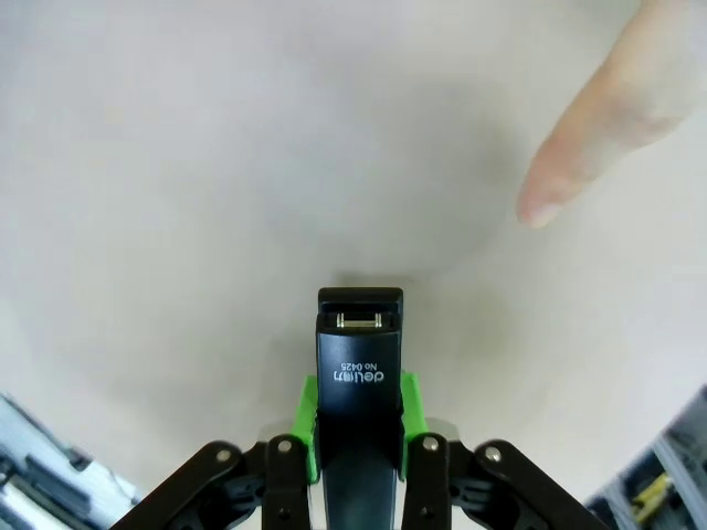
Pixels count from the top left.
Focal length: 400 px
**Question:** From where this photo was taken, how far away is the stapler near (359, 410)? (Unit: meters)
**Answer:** 0.117 meters.

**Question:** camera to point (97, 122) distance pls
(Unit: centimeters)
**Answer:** 15.1 centimeters.

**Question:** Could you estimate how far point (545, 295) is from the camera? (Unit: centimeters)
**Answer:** 17.2 centimeters.

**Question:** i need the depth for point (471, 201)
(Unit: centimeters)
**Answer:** 15.8 centimeters.

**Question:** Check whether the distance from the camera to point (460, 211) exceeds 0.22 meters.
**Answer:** No.

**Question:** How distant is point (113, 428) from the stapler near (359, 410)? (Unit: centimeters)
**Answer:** 21.7 centimeters.

